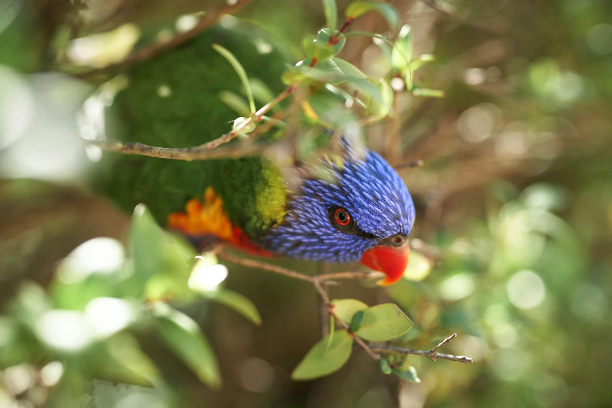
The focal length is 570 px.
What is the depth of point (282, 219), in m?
0.182
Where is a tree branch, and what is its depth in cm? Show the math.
Position in the image: (329, 309)
Endpoints: (221, 248), (472, 362)
Size in pixels = sqrt((472 - 221)^2 + (362 - 248)^2) = 276 px
Physical size: about 8.1 cm
Depth = focal length * physical size / size in pixels = 570 * 8.1 / 276 = 16.7 cm
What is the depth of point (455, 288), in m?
0.209
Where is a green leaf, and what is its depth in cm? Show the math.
Position in the image: (188, 343)
Endpoints: (157, 302), (220, 387)
Size in pixels = sqrt((220 - 157)^2 + (387 - 302)^2) = 106 px
Physical size: about 3.2 cm
Depth = focal length * physical size / size in pixels = 570 * 3.2 / 106 = 17.2 cm
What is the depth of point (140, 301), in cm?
17.5
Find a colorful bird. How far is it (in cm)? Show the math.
Position in the image: (252, 181)
Endpoints: (115, 106), (406, 252)
Size in pixels = sqrt((406 - 115)^2 + (252 - 106)^2) = 326 px
Physical size: about 10.9 cm
Depth = focal length * physical size / size in pixels = 570 * 10.9 / 326 = 19.1 cm
